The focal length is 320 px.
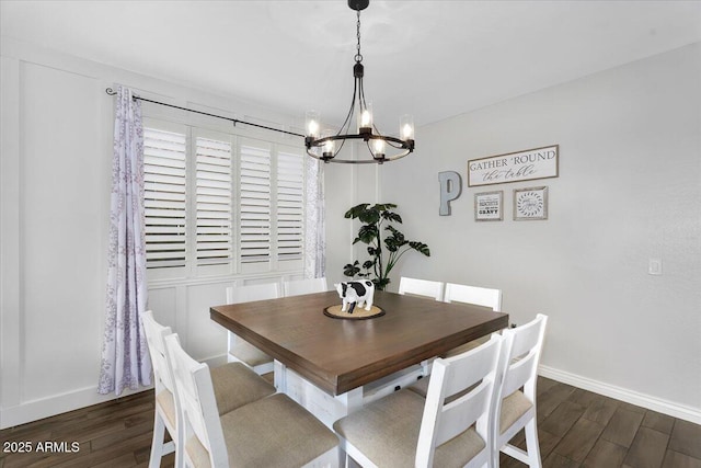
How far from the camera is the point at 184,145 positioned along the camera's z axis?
305cm

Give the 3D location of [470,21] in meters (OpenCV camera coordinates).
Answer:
(0.78, -1.39, 2.11)

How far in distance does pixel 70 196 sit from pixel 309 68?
2.14 m

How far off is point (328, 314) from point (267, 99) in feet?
8.09

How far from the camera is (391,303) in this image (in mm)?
2248

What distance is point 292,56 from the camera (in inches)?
100

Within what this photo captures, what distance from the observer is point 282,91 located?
10.4 feet

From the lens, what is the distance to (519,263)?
10.7ft

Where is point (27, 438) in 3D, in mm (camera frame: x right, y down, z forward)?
(-2136, 1357, 2141)

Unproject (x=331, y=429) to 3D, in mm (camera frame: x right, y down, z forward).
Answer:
(-86, 870, 1442)

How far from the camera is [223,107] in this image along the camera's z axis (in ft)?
10.8

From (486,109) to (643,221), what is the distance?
1.79 metres

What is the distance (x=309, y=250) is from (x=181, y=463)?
2.66 meters

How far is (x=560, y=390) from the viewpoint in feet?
9.13

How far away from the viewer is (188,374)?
1017 mm

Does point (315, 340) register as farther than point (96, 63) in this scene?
No

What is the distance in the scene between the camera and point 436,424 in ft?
3.33

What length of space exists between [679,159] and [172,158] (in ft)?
13.5

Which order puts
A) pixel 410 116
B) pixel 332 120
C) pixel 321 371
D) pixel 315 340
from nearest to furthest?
pixel 321 371 < pixel 315 340 < pixel 410 116 < pixel 332 120

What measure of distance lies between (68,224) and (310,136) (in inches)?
81.7

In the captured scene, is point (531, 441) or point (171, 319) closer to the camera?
point (531, 441)

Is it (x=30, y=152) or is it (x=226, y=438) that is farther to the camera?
(x=30, y=152)

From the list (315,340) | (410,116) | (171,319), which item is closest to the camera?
(315,340)
